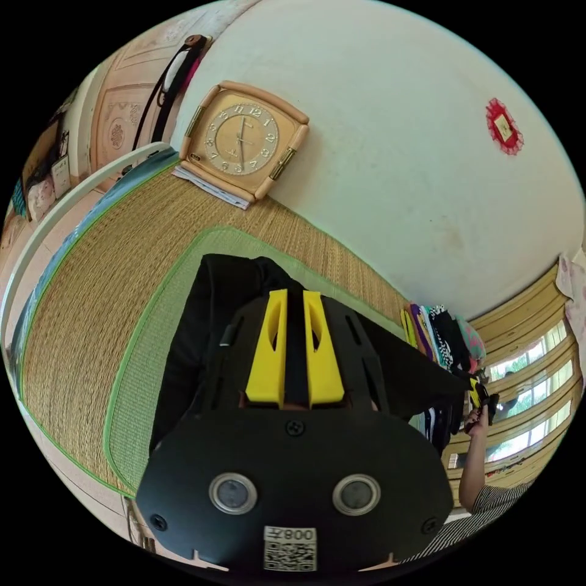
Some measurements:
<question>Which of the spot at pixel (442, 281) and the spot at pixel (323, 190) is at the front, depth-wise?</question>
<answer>The spot at pixel (323, 190)</answer>
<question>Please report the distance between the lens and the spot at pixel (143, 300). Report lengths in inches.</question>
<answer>13.4 inches</answer>
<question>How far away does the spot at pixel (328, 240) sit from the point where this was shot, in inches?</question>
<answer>36.4 inches</answer>
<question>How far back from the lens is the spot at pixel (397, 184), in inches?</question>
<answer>24.2 inches</answer>
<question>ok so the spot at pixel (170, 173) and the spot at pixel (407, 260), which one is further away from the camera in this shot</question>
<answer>The spot at pixel (407, 260)</answer>
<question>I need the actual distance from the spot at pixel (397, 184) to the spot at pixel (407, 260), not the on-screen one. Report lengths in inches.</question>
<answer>21.0 inches</answer>
